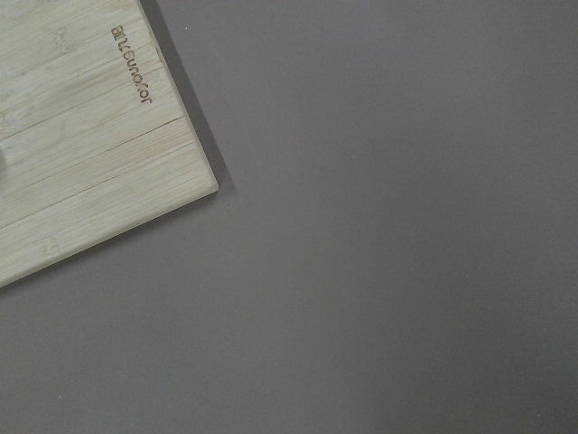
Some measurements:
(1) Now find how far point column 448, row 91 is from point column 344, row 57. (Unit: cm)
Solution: Approximately 9.1 centimeters.
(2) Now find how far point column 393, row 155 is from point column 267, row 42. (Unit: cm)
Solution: Approximately 14.3 centimeters.
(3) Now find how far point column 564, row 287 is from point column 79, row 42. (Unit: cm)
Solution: Approximately 44.8 centimeters.
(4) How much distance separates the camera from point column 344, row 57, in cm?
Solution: Approximately 35.4 centimeters.
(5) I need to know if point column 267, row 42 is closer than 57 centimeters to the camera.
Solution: Yes.
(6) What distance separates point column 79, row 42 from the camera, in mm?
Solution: Approximately 351 millimeters.
